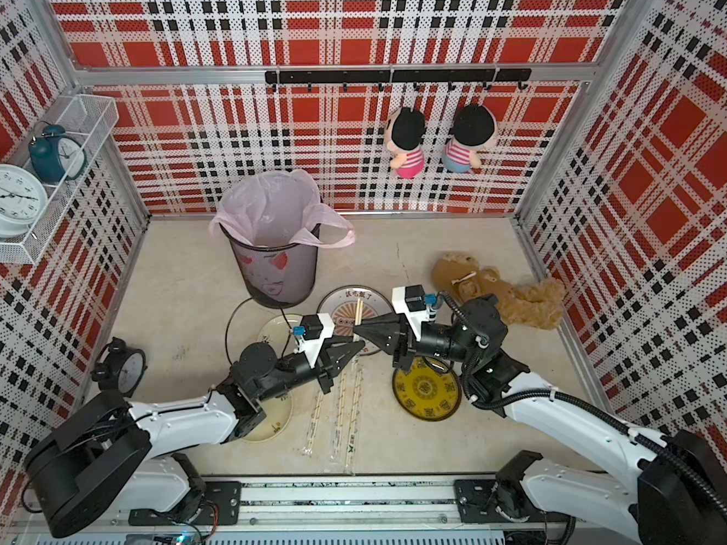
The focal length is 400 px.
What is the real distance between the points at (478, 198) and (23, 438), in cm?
127.7
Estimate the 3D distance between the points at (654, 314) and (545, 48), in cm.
60.6
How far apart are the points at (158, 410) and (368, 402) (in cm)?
49.8
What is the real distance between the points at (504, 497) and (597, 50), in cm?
94.4
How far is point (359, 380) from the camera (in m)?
0.904
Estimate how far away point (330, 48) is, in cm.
89.1
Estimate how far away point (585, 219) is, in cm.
99.6
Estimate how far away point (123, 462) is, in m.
0.427
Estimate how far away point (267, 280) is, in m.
0.925
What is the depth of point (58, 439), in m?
0.451
